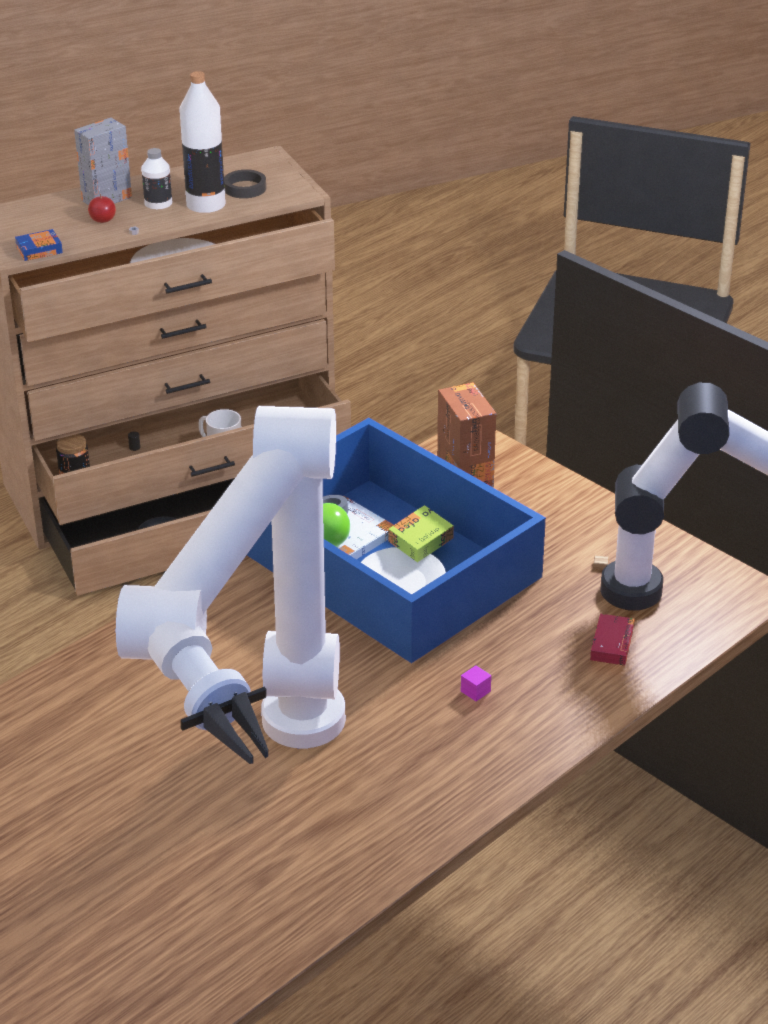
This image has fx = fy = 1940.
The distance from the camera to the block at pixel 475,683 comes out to 2.9 m.
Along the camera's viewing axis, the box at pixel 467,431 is 3.2 m out.
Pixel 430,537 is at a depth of 3.1 m.
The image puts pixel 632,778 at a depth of 4.0 m.
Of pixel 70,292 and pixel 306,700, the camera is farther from pixel 70,292.
